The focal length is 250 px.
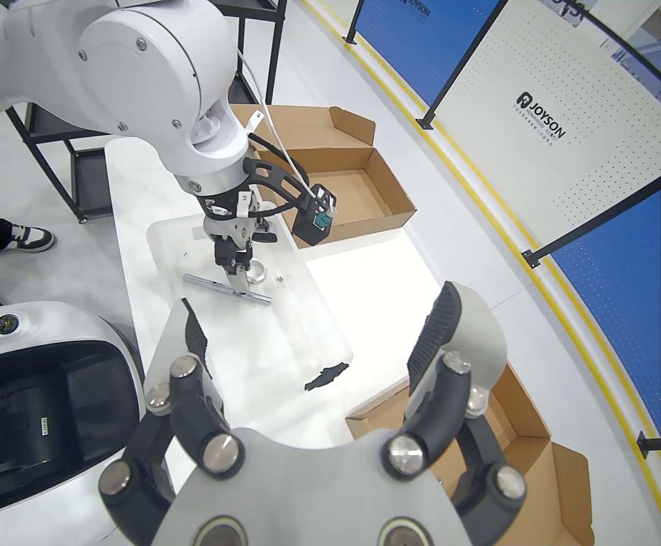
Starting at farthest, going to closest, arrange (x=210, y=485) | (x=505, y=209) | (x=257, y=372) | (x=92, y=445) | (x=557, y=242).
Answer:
(x=505, y=209) > (x=557, y=242) > (x=92, y=445) > (x=257, y=372) > (x=210, y=485)

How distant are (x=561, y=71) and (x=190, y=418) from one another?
7.366ft

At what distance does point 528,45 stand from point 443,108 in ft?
2.21

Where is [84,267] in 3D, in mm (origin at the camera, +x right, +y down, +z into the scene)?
(-989, -76, 1007)

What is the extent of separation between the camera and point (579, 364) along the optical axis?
1560 mm

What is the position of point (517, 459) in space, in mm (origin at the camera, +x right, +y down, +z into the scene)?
(344, 301, 406)

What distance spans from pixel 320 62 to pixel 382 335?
2872 millimetres

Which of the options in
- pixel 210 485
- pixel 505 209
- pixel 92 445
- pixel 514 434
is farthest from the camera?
pixel 505 209

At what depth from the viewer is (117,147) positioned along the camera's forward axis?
0.49 meters

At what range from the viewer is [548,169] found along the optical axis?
4.813ft

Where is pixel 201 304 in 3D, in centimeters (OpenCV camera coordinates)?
(-19.7, 3.6, 41.2)

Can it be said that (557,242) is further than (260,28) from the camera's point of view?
No

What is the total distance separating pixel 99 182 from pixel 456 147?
2431 millimetres

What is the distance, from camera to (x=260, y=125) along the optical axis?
644 millimetres

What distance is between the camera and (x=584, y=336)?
1618mm

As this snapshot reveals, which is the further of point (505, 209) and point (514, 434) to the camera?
point (505, 209)

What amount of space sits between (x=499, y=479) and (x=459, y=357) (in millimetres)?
32

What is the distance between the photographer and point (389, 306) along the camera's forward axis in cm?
51.8

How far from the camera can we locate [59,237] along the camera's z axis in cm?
100.6

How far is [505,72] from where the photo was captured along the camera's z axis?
1433 mm

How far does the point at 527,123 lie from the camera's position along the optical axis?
146.2 cm

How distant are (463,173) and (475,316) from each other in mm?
2332

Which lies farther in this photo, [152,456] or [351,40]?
[351,40]
